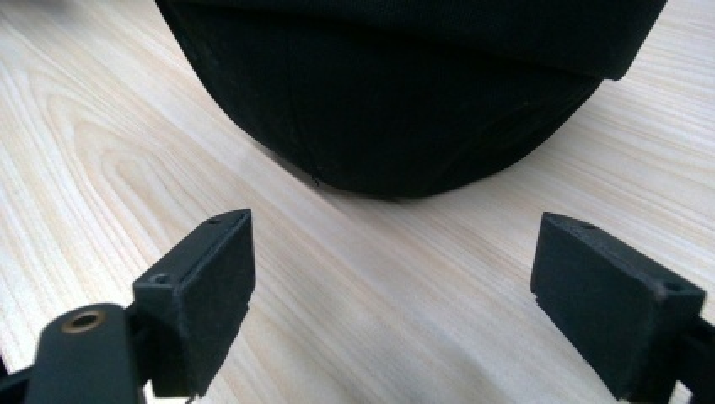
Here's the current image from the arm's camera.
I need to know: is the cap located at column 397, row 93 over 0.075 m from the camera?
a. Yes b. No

a

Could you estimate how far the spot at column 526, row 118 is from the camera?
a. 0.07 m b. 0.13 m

b

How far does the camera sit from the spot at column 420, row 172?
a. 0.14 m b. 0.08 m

a

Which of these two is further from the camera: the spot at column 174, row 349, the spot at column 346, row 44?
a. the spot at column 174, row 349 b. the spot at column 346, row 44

b

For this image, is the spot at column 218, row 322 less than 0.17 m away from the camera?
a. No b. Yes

b

